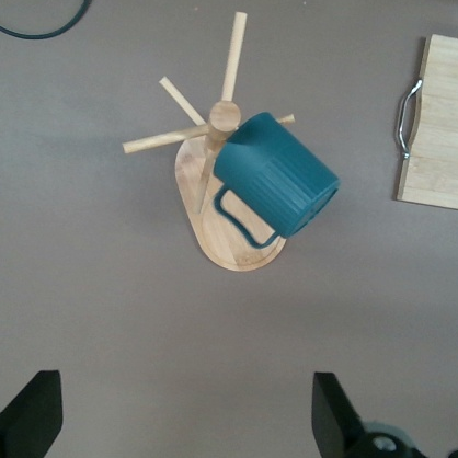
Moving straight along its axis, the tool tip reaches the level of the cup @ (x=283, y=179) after 8.7 in.
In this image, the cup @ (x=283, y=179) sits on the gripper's right.
